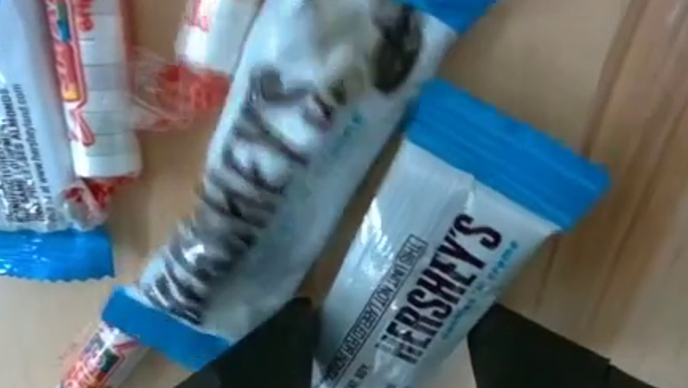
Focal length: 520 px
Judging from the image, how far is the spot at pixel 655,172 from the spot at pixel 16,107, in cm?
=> 10.4 centimeters.
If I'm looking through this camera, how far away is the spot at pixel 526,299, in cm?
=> 9.5 centimeters.
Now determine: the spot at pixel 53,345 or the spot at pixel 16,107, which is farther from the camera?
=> The spot at pixel 53,345.
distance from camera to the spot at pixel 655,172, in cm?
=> 8.3 centimeters.
